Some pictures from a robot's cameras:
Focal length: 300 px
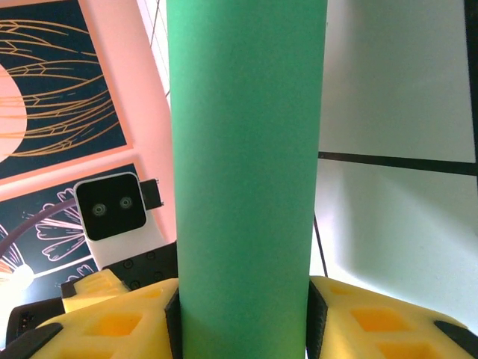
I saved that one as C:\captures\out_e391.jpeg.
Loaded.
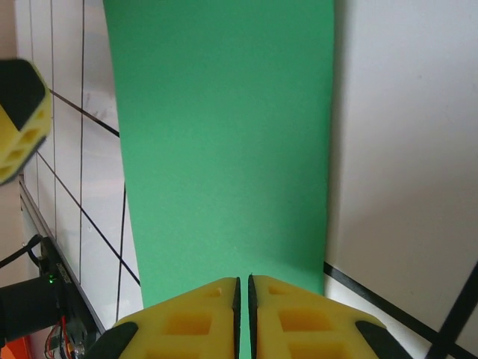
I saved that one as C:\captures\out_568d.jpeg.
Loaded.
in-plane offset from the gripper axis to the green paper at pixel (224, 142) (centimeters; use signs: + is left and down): +1, -3
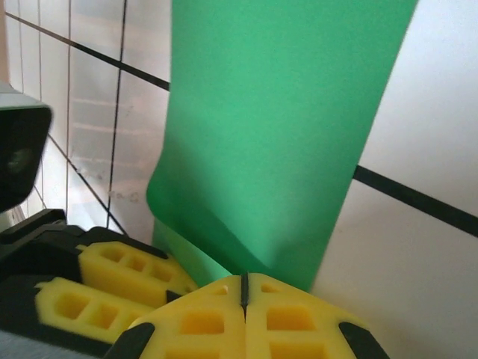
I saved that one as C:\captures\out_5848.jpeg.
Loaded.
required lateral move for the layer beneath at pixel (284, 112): right
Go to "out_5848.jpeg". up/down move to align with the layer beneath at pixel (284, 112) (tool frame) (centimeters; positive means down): -5
